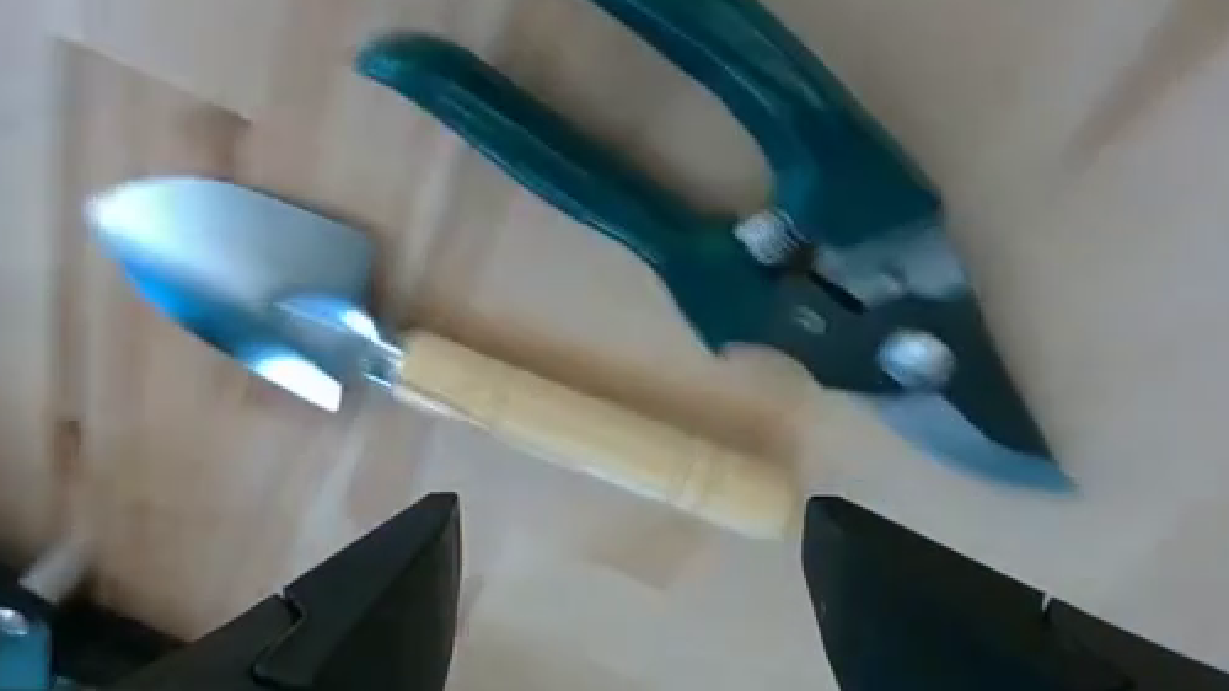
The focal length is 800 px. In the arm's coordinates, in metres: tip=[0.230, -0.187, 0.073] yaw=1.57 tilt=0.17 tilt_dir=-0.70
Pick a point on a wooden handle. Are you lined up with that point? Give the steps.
Wooden handle: pixel (556, 424)
Where the gripper would land: (636, 328)
Error right in the image ≈ -0.017 m
Error up in the image ≈ -0.020 m
Image right, in the arm's axes = (cos(yaw), sin(yaw)) = (cos(1.57), sin(1.57)) = (0.001, 1.000)
Image up, in the arm's axes = (-sin(yaw), cos(yaw)) = (-1.000, 0.001)
Move = error right × image right + error up × image up = -0.017 × (0.001, 1.000) + (-0.020) × (-1.000, 0.001) = (0.020, -0.017) m
New position = tip + move = (0.230, -0.187) + (0.020, -0.017) = (0.250, -0.204) m
Distance to move = √(0.020² + (-0.017)²) = 0.026 m
Lined up (within 0.02 m)? 0.026 ≥ 0.02, so no
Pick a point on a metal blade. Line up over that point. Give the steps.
Metal blade: pixel (222, 252)
Where the gripper would land: (636, 328)
Error right in the image ≈ -0.095 m
Error up in the image ≈ 0.015 m
Image right, in the arm's axes = (cos(yaw), sin(yaw)) = (cos(1.57), sin(1.57)) = (0.001, 1.000)
Image up, in the arm's axes = (-sin(yaw), cos(yaw)) = (-1.000, 0.001)
Move = error right × image right + error up × image up = -0.095 × (0.001, 1.000) + 0.015 × (-1.000, 0.001) = (-0.015, -0.095) m
New position = tip + move = (0.230, -0.187) + (-0.015, -0.095) = (0.215, -0.282) m
Distance to move = √((-0.015)² + (-0.095)²) = 0.096 m
Already lined up (within 0.02 m)? 0.096 ≥ 0.02, so no
